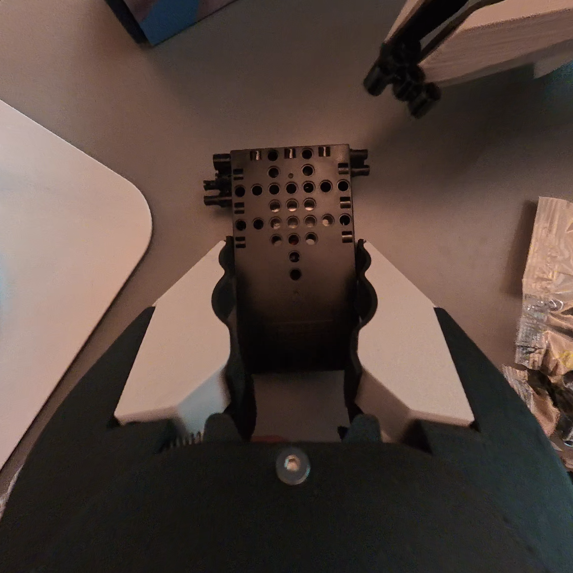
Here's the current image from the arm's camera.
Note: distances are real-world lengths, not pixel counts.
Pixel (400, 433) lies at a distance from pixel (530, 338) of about 12 cm.
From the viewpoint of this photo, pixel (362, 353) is 8 cm away.
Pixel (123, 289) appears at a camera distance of 16 cm.
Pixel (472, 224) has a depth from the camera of 15 cm.
